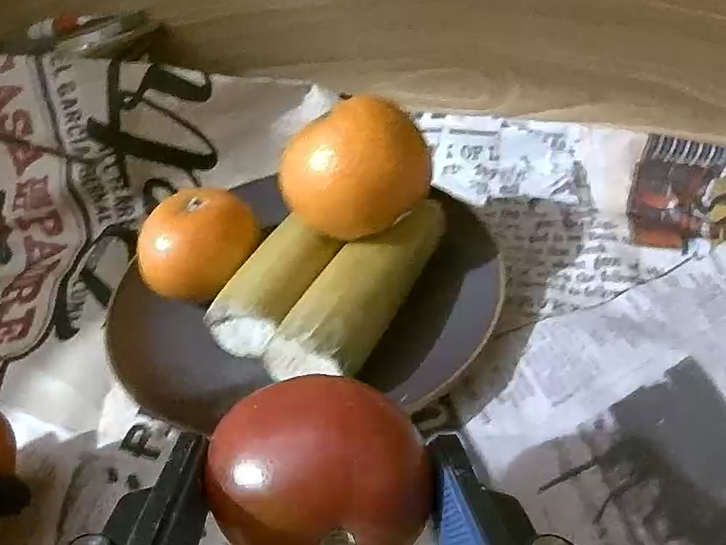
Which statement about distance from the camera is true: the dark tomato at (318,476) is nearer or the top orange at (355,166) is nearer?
the dark tomato is nearer
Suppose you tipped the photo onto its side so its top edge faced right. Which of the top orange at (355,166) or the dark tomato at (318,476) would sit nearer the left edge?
the dark tomato
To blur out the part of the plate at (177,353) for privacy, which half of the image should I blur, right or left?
left
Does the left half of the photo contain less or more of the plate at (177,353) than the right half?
more
